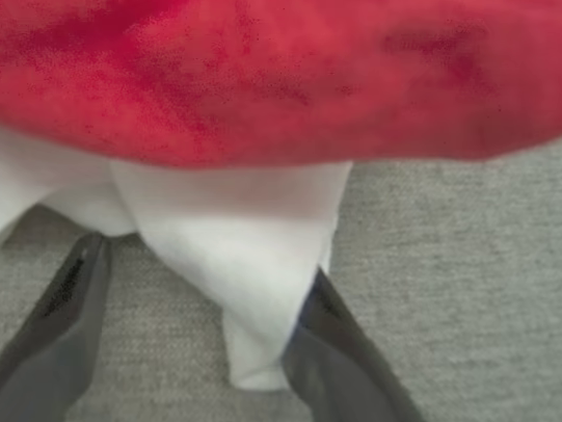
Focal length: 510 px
[INFO] the spot at pixel (201,402) → the spot at pixel (431,397) length (millimeters): 42
[INFO] the spot at pixel (132,238) → the spot at pixel (138,342) length (millimeters): 20
[INFO] the spot at pixel (448,346) → the spot at pixel (170,302) length (millimeters): 53
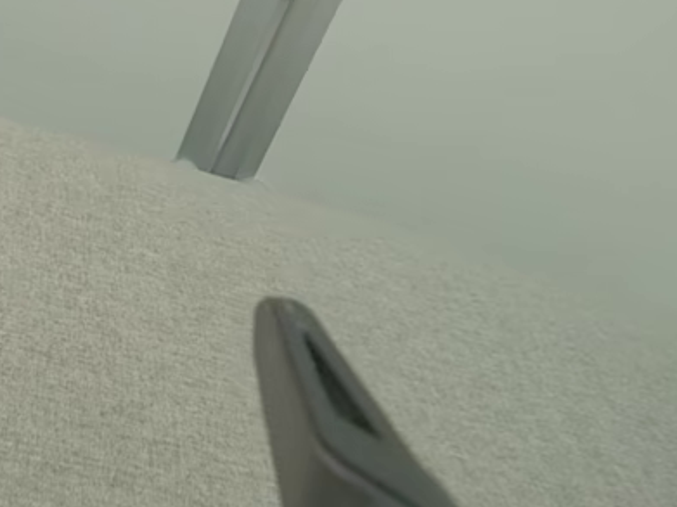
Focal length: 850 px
[INFO] the spot at pixel (359,96) → the spot at pixel (383,206) length (millimeters): 113
[INFO] the spot at pixel (113,270) → the spot at pixel (11,428) length (millimeters): 99
[INFO] the spot at pixel (101,388) → the spot at pixel (478,208) length (millimeters): 642
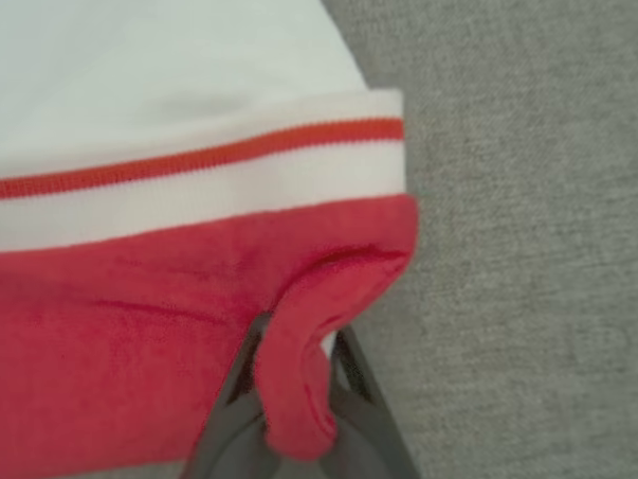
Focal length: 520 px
[INFO] the spot at pixel (69,397) → the spot at pixel (425,110) length (millimeters): 94
[INFO] the spot at pixel (575,126) → the spot at pixel (429,447) length (millimeters): 74
[INFO] the spot at pixel (548,211) → the spot at pixel (623,51) length (millimeters): 44
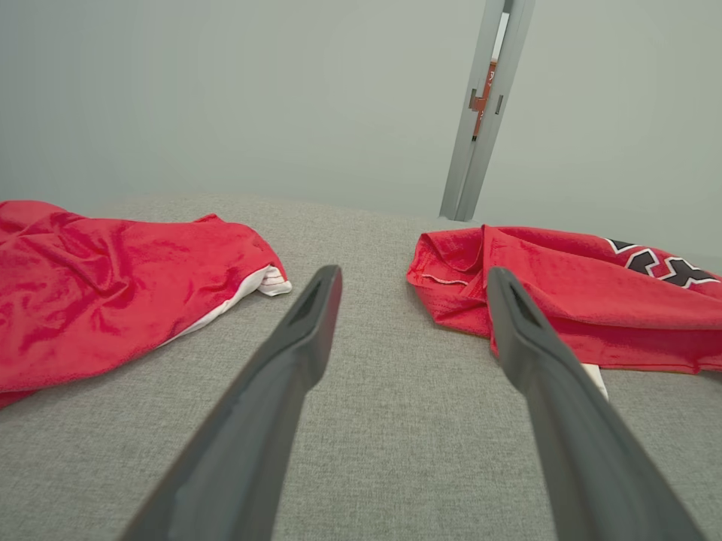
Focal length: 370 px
[INFO] the spot at pixel (368,55) → the spot at pixel (371,462) length (millimeters): 639
[INFO] the spot at pixel (166,90) → the spot at pixel (59,357) length (millimeters): 611
[INFO] the spot at pixel (79,406) → the spot at pixel (572,219) length (millimeters): 850
